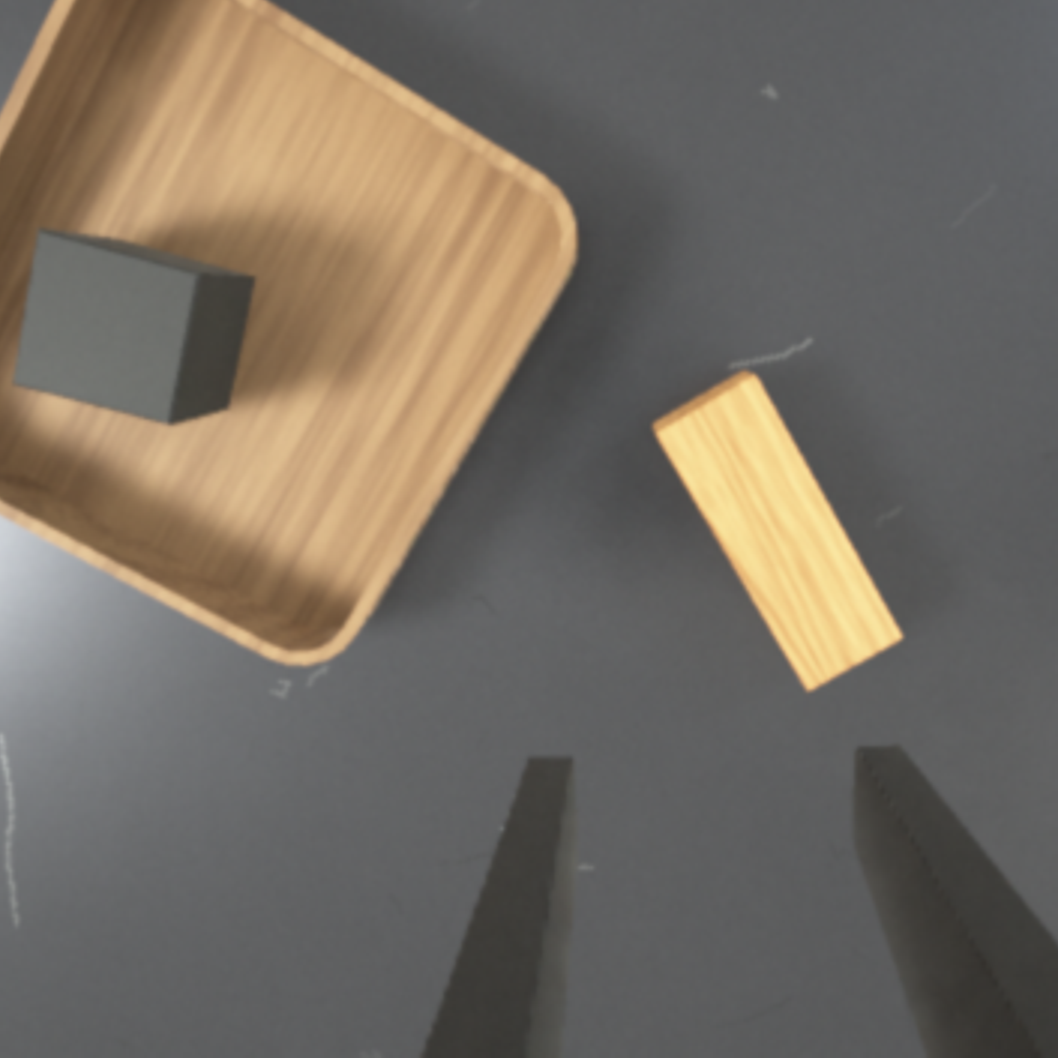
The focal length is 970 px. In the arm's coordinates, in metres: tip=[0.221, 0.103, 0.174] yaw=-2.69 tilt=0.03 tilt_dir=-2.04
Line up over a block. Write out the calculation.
Block: at (777, 529)
Spot straight below the gripper: (673, 611)
Gap right in the picture ≈ 0.022 m
Gap up in the picture ≈ 0.023 m
Picture right, in the arm's axes = (cos(yaw), sin(yaw)) = (cos(-2.69), sin(-2.69)) = (-0.900, -0.436)
Picture up, in the arm's axes = (-sin(yaw), cos(yaw)) = (0.436, -0.900)
Move = gap right · picture right + gap up · picture up = 0.022 · (-0.900, -0.436) + 0.023 · (0.436, -0.900) = (-0.010, -0.030) m
New position = tip + move = (0.221, 0.103) + (-0.010, -0.030) = (0.211, 0.073) m
Distance to move = √((-0.010)² + (-0.030)²) = 0.032 m
Lined up before moving (within 0.02 m)? 0.032 ≥ 0.02, so no
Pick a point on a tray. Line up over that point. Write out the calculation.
Tray: at (331, 325)
Spot straight below the gripper: (673, 611)
Gap right in the picture ≈ -0.072 m
Gap up in the picture ≈ 0.068 m
Picture right, in the arm's axes = (cos(yaw), sin(yaw)) = (cos(-2.69), sin(-2.69)) = (-0.900, -0.436)
Picture up, in the arm's axes = (-sin(yaw), cos(yaw)) = (0.436, -0.900)
Move = gap right · picture right + gap up · picture up = -0.072 · (-0.900, -0.436) + 0.068 · (0.436, -0.900) = (0.094, -0.030) m
New position = tip + move = (0.221, 0.103) + (0.094, -0.030) = (0.315, 0.073) m
Distance to move = √(0.094² + (-0.030)²) = 0.099 m
Lined up before moving (within 0.02 m)? 0.099 ≥ 0.02, so no
